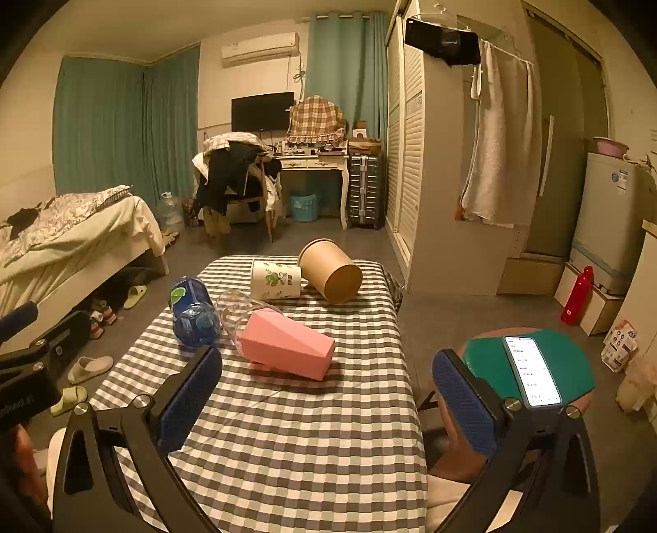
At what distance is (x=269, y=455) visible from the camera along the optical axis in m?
0.188

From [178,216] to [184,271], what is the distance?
1.225 metres

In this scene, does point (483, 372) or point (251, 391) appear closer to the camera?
point (251, 391)

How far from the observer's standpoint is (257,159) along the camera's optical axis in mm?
1702

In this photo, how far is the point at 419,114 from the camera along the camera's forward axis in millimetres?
1238

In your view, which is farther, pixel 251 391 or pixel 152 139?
pixel 152 139

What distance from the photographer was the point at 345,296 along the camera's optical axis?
0.421 m

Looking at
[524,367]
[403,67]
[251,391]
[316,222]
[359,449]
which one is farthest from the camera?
[316,222]

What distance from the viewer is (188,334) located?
0.961 ft

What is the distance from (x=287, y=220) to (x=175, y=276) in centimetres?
143.1

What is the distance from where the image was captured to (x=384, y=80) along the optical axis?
203.8 centimetres

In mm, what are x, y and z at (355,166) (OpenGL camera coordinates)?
(251, 1000, -2166)

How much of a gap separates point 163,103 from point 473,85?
3665mm

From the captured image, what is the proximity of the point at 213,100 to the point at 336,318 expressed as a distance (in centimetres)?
327.2

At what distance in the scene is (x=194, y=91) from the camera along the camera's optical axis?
227.7 centimetres

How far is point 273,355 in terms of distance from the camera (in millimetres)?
262

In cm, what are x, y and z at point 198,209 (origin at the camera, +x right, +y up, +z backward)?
(-108.8, 55.4, -188.3)

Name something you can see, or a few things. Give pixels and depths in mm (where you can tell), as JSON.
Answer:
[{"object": "pink cup", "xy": [287, 347], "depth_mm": 259}, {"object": "clear glass", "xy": [240, 314]}, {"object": "desk", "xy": [287, 443], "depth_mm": 202}, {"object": "brown paper cup", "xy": [330, 271], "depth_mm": 385}, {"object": "blue bottle", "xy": [191, 314], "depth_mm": 291}, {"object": "white printed cup", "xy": [276, 280], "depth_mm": 399}]
